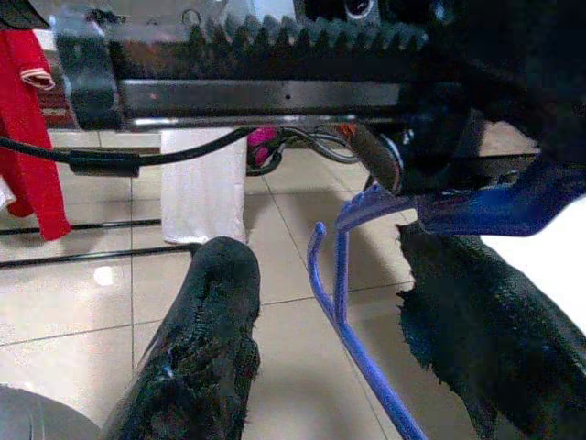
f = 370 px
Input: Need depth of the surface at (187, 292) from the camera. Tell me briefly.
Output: About 7.5 cm.
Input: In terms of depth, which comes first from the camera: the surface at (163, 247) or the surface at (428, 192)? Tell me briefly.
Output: The surface at (428, 192), I think.
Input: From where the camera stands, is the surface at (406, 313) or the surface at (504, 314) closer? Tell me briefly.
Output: The nearer one is the surface at (504, 314).
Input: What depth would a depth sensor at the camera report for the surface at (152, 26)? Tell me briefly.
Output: It's 4.8 cm away.
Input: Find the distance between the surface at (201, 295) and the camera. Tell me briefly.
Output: I'd estimate 7.4 cm.
